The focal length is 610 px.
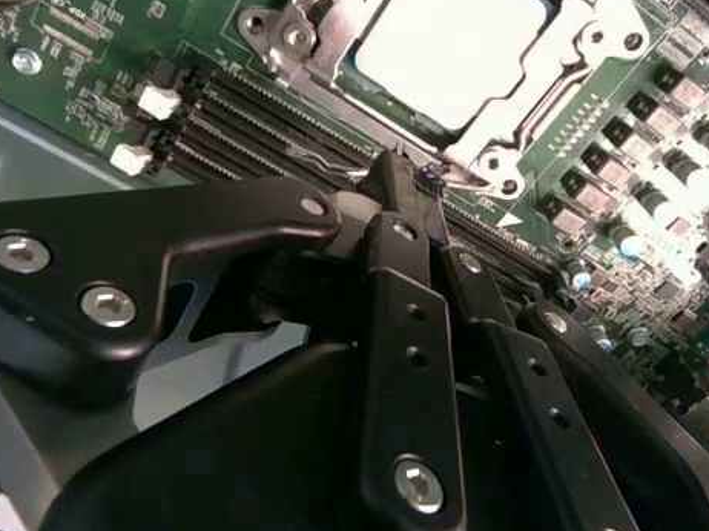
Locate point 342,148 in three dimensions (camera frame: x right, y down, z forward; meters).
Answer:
(-0.004, -0.037, 0.188)

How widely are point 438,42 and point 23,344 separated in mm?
134

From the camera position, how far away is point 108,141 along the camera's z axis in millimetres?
190

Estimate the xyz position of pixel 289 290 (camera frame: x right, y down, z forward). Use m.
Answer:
(-0.012, 0.004, 0.109)

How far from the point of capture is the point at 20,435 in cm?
6.6

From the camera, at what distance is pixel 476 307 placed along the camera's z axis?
4.32 inches

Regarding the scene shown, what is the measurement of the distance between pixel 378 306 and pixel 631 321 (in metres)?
0.170

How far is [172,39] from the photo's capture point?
172mm

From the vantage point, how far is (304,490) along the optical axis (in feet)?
0.220

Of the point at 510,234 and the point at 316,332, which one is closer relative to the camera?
the point at 316,332

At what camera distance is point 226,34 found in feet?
0.562

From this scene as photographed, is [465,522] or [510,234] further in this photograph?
[510,234]

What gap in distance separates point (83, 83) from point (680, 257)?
0.674 ft

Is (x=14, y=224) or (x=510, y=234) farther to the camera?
(x=510, y=234)

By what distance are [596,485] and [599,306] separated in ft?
0.527

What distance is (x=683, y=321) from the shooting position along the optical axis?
0.227 metres

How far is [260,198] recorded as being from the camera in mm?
106

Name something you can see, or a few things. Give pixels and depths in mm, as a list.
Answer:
- green motherboard (160,14): 168 mm
